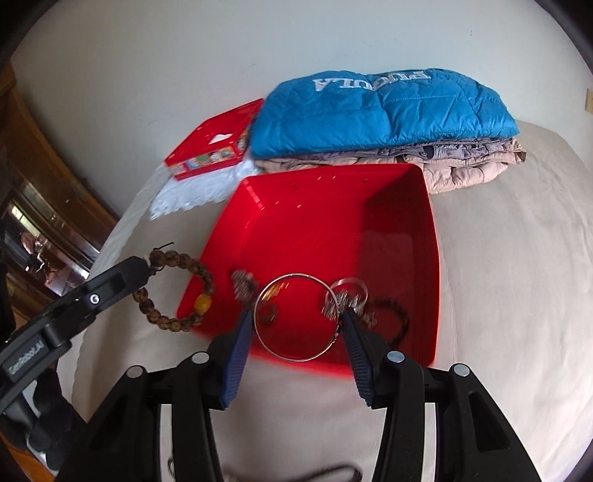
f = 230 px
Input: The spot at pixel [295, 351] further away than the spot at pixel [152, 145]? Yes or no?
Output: no
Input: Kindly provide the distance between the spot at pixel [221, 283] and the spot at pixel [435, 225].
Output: ~288 mm
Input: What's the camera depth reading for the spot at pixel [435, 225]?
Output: ~256 mm
